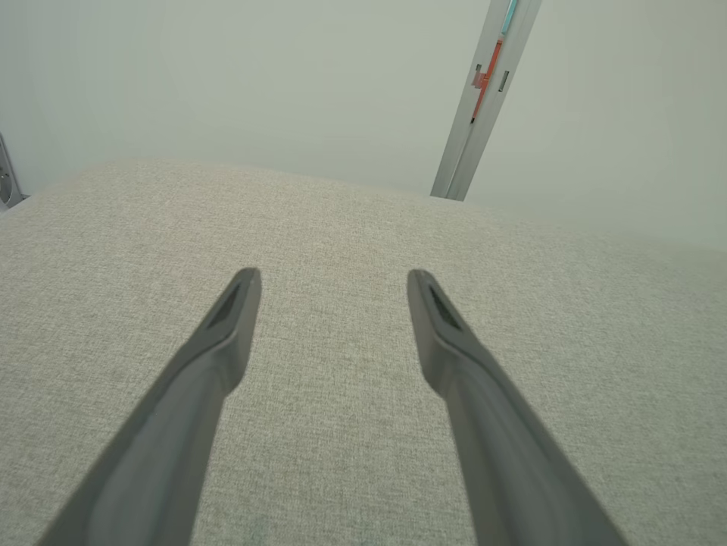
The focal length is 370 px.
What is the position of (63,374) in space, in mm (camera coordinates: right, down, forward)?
(-167, 58, 187)

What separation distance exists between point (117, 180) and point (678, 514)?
523mm

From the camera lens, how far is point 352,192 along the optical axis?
0.448m

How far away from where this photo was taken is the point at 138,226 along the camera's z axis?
303 mm

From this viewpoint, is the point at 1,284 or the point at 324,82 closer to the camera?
the point at 1,284

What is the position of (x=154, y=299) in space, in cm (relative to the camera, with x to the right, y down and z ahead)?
(-14.4, 1.8, 24.0)

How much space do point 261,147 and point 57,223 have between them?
0.505m

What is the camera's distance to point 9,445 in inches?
6.14

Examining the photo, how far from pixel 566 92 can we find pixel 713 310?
19.08 inches

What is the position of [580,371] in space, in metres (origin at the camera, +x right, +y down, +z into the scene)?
(0.148, 0.067, 0.267)

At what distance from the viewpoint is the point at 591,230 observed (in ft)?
1.606

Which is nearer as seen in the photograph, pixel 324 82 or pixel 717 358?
pixel 717 358

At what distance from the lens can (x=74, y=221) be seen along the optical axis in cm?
29.9

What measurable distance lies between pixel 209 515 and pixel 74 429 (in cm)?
8.2

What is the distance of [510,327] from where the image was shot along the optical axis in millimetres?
288

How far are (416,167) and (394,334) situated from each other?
0.582 meters

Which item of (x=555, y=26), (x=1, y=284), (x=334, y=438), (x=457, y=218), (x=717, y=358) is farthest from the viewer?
(x=555, y=26)

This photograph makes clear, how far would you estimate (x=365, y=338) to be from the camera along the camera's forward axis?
0.251m

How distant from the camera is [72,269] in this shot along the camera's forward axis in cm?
24.8

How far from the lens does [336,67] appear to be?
0.660m

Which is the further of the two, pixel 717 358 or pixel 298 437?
pixel 717 358

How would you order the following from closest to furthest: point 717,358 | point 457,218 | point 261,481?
point 261,481 < point 717,358 < point 457,218

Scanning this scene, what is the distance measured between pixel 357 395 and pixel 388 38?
2.103 ft
